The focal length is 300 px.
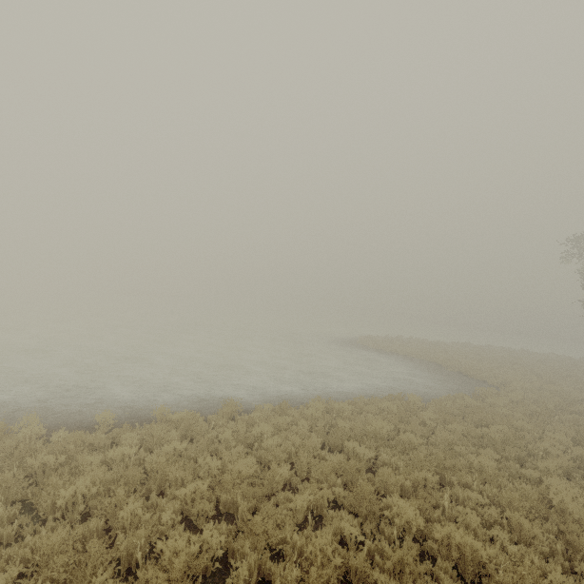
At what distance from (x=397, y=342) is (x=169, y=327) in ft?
70.4

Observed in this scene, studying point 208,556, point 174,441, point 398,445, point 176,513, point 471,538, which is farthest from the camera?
point 398,445

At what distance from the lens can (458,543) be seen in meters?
5.40

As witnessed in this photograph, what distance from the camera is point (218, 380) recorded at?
48.2ft

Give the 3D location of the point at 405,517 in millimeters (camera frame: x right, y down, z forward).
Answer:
(2164, 4307, 5822)

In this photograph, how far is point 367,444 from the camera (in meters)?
8.91

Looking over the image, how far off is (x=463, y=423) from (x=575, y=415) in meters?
6.26

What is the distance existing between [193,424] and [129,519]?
12.4 ft

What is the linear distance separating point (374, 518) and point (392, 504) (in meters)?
0.50

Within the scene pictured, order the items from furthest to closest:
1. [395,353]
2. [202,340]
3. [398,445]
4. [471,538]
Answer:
[395,353] → [202,340] → [398,445] → [471,538]

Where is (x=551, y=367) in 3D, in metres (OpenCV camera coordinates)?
(20.81, 6.13, 24.30)

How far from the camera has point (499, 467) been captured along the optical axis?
337 inches

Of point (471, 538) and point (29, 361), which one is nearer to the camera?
point (471, 538)

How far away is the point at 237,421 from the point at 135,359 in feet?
33.3

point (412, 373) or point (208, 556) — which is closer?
point (208, 556)

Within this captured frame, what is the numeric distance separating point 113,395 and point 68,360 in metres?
6.06

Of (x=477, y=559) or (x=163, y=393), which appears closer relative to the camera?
(x=477, y=559)

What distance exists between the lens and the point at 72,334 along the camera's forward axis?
22.0 m
